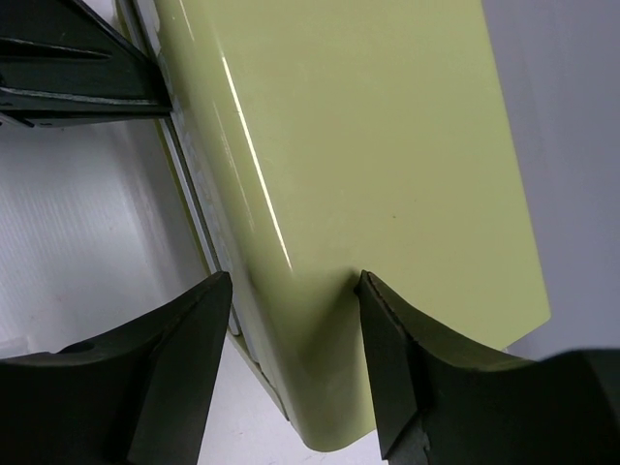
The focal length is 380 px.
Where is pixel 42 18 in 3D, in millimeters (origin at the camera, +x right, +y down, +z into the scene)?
(-117, -95, 163)

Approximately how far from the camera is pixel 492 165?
0.572 feet

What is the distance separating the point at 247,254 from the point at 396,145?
0.075m

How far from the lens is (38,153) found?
0.280 m

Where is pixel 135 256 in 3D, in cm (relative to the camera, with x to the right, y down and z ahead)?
(-14.2, 1.5, 30.7)

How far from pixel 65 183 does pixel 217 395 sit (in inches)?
8.46

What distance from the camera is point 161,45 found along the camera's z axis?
0.501 feet

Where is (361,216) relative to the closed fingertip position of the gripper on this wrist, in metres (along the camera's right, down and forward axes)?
(0.027, -0.025, 0.001)

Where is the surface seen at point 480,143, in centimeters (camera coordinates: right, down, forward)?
(7.8, -4.3, 17.2)

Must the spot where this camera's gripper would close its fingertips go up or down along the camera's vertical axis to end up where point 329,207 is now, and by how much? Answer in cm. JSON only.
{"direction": "up", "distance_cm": 2.8}

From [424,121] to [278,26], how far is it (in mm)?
70

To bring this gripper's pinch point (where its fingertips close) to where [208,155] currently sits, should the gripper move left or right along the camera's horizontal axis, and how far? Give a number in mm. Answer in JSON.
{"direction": "left", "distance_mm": 31}

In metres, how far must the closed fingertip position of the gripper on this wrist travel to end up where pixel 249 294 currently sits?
0.019

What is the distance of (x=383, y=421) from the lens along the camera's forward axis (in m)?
0.103

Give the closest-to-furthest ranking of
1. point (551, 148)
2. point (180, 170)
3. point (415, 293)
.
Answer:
point (415, 293) → point (180, 170) → point (551, 148)

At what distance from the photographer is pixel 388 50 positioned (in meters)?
0.153

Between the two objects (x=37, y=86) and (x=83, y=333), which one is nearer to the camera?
(x=37, y=86)

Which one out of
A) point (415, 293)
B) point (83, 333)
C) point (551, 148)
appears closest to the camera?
point (415, 293)

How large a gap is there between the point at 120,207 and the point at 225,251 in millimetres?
179

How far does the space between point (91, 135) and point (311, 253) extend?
24.4 cm

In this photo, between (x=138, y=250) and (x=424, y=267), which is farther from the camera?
(x=138, y=250)

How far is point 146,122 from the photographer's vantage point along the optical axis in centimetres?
30.8

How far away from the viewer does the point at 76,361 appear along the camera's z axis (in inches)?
2.37

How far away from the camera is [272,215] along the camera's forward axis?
0.454 ft

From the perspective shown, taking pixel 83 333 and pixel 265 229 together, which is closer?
pixel 265 229

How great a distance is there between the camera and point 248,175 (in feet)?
0.447

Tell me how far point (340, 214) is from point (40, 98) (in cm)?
14.0
